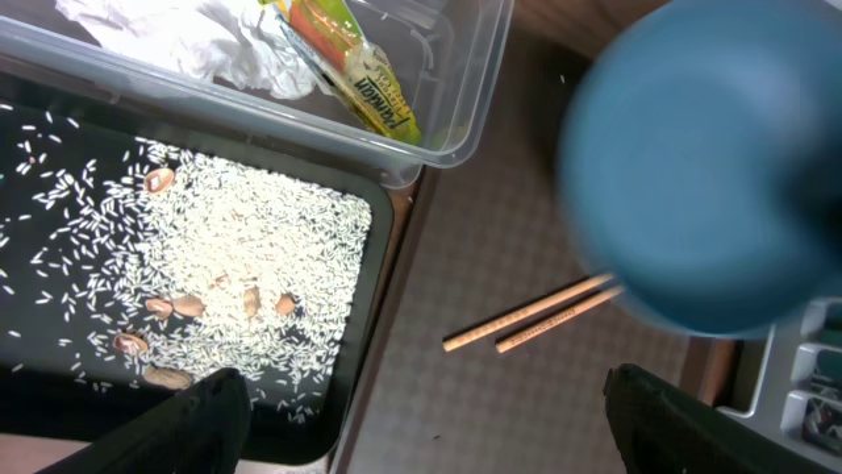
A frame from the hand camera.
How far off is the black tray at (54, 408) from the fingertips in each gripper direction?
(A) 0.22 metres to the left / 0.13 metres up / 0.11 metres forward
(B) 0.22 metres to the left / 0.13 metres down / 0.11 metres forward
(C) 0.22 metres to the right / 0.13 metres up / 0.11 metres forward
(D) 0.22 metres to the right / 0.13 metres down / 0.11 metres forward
(B)
